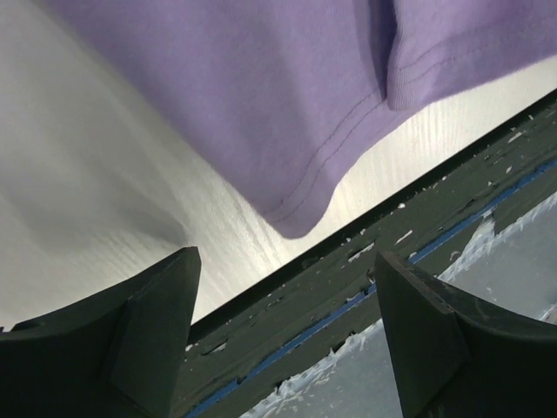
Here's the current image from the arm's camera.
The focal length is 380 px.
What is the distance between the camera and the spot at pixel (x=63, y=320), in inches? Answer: 3.1 in or so.
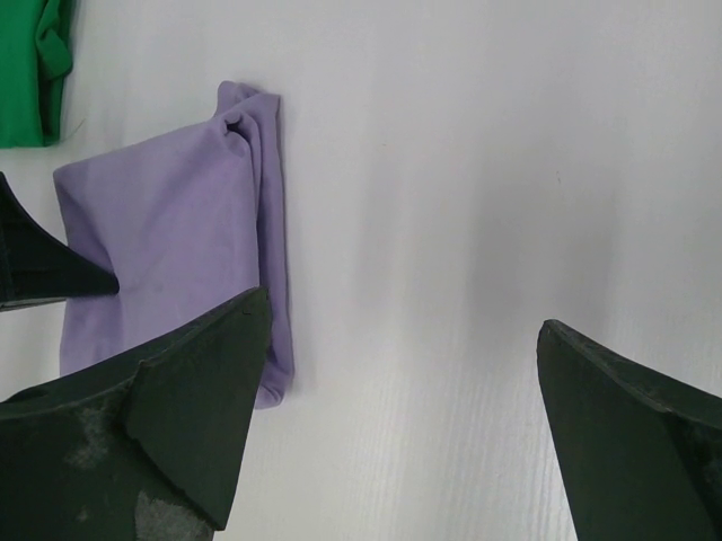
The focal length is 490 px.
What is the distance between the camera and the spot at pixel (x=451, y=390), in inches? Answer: 11.3 in or so.
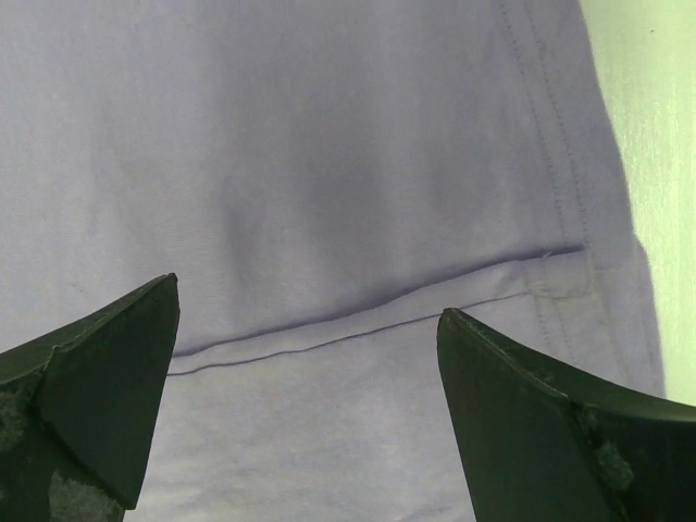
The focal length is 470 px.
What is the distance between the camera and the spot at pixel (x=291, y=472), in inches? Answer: 8.8 in or so.
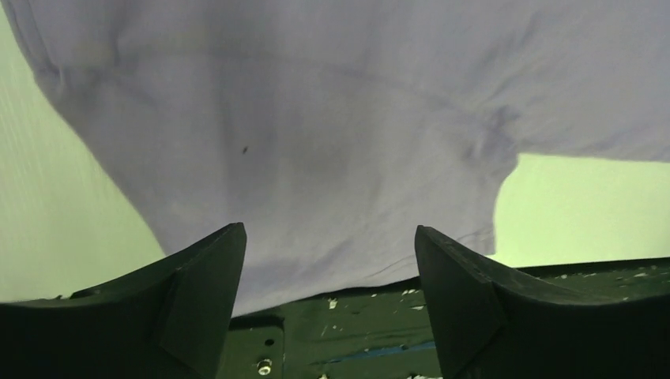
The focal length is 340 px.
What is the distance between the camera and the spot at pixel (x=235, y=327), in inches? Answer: 8.6 in or so.
